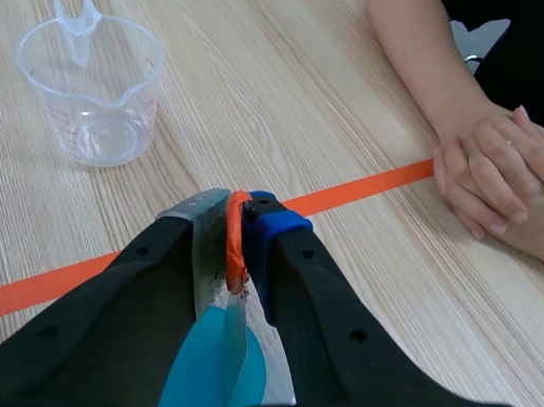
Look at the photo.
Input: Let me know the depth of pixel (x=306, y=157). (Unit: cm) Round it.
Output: 39
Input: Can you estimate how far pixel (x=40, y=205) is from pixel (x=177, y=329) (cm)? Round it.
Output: 25
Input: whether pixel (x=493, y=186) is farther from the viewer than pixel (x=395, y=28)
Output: no
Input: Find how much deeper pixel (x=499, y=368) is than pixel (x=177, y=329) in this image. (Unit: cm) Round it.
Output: 21
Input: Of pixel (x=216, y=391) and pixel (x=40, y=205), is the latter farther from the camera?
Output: yes
